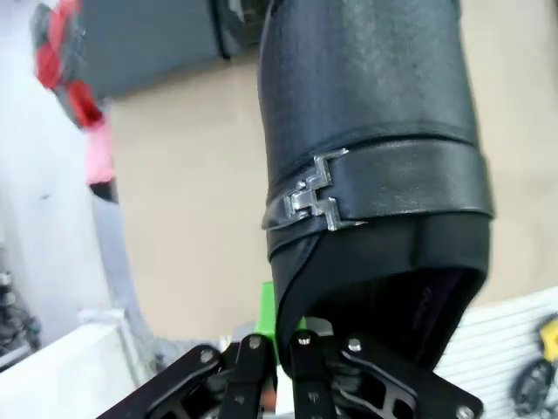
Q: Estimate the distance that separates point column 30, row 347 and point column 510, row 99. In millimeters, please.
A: 2981mm
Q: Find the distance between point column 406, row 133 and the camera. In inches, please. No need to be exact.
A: 3in
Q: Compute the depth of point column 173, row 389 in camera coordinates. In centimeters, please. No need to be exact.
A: 8cm
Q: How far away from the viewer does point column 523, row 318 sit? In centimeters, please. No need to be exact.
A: 52cm
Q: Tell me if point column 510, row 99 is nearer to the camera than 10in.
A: no
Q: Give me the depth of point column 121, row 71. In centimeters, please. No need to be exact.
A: 38cm
